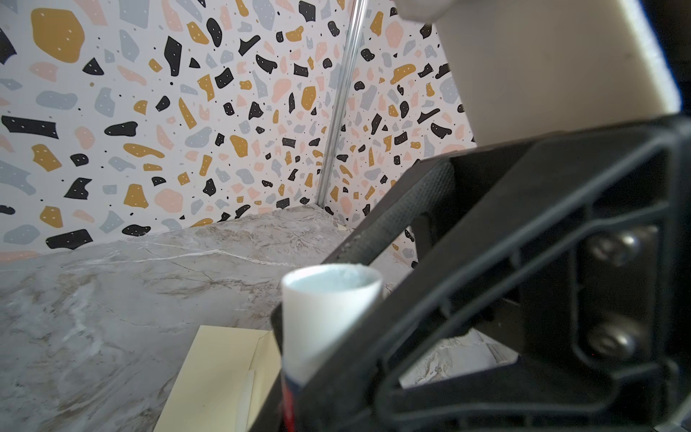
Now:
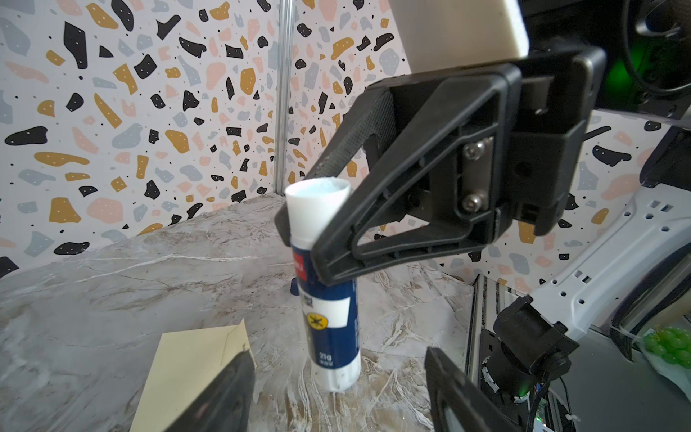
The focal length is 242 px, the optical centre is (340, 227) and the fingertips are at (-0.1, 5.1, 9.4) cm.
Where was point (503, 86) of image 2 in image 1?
[674, 142]
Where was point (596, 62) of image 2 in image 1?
out of view
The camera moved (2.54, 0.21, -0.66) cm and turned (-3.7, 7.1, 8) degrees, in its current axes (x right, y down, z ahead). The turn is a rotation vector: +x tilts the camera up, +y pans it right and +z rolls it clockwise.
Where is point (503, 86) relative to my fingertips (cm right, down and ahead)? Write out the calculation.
In image 1: (674, 142)
Lens distortion: small
With the camera's turn undone = (674, 142) rotated by (3.7, -7.1, -8) degrees = (593, 98)
Disparity in x = 593 − 503 = 90 px
Pixels from centre = 593 − 340 = 253 px
Depth = (focal length × move right − pixels from centre × move ahead) / disparity = (242 × 2.54 − 253 × (-0.66)) / 90 = (614.68 − (-166.98)) / 90 = 781.66 / 90 = 8.7 cm
Right of the camera ≈ 5.8 cm
Down from the camera ≈ -4.7 cm
From the fingertips = (right, down, depth) − fingertips = (5.8, -4.7, 8.7) − (-0.1, 5.1, 9.4) = (5.9, -9.8, -0.7) cm
Would the fingertips close on that exact spot? no
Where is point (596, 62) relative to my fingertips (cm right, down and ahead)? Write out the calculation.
In image 1: out of view, so can't triangulate
Depth by eye ≈ 7.9 cm
Right of the camera ≈ 8.3 cm
Down from the camera ≈ -5.1 cm
From the fingertips = (right, down, depth) − fingertips = (8.3, -5.1, 7.9) − (-0.1, 5.1, 9.4) = (8.4, -10.2, -1.5) cm
Would the fingertips close on that exact spot? no
